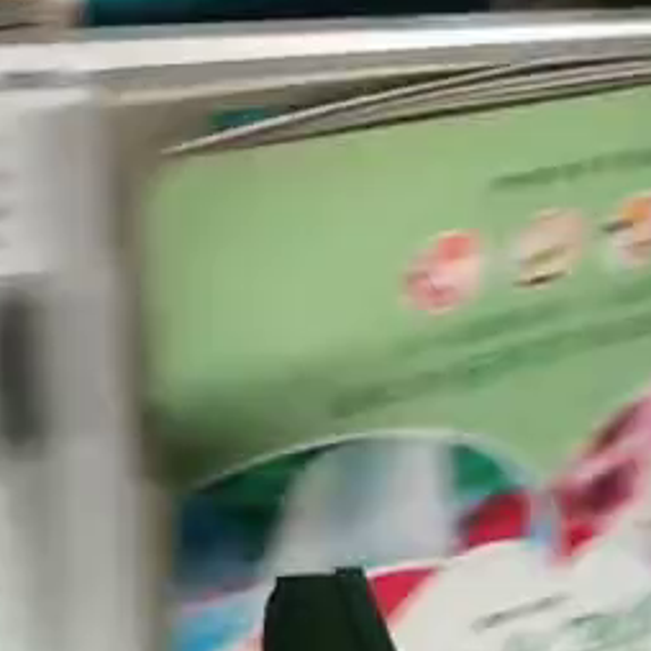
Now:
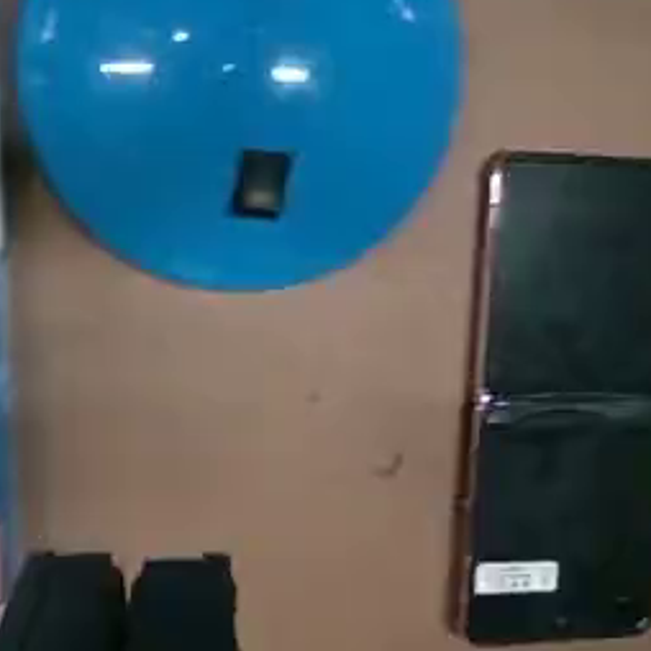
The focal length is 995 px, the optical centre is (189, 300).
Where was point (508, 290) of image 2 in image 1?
out of view
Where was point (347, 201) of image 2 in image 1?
out of view
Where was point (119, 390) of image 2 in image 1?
out of view
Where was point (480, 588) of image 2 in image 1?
out of view
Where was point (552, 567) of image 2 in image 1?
out of view
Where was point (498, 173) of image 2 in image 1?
out of view
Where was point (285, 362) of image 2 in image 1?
out of view
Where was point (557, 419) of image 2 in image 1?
out of view
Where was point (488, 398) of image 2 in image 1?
out of view
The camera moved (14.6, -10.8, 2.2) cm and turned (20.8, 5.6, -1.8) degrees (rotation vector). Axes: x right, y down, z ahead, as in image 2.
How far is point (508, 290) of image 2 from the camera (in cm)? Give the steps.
Same point in image 1: out of view, so can't triangulate
Depth by eye ≈ 32.9 cm
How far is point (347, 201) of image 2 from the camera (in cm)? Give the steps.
Same point in image 1: out of view, so can't triangulate
Depth by eye ≈ 31.0 cm
